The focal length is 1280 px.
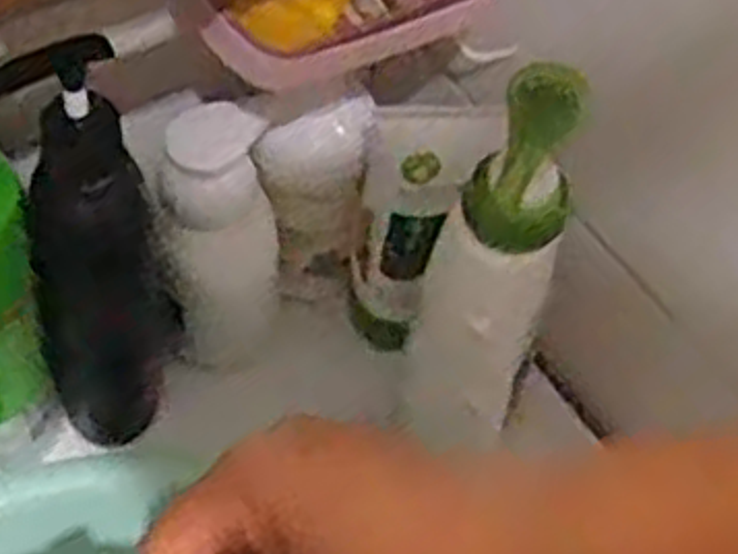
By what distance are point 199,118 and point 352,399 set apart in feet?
0.783

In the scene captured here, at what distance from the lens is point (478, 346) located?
480mm

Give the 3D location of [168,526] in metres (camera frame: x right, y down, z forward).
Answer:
(-0.056, 0.070, 0.353)

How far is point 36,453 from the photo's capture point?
55.8 cm

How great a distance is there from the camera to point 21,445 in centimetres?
55.4

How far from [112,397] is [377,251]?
0.449ft

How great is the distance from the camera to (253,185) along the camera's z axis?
543 mm

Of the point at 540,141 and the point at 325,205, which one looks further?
the point at 325,205

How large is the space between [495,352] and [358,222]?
12.4cm

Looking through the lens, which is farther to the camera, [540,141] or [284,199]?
[284,199]

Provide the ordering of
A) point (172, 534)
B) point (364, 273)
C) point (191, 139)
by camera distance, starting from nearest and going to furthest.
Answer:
point (172, 534) < point (191, 139) < point (364, 273)

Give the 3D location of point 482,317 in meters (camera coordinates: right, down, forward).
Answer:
(0.042, 0.015, 0.472)

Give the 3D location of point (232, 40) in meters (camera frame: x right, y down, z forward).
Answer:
(-0.049, -0.086, 0.459)

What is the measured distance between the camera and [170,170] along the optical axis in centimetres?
52.7

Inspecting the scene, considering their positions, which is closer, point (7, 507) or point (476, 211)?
point (476, 211)

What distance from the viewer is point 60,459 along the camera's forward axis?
0.568 meters

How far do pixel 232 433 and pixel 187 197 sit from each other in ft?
0.693

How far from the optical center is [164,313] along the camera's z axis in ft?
1.841

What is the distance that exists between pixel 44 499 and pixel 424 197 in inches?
8.29

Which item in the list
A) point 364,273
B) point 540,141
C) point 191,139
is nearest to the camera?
point 540,141

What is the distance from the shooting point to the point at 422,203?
53.4 centimetres

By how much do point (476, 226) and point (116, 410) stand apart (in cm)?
20.7

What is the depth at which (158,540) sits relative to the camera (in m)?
0.356
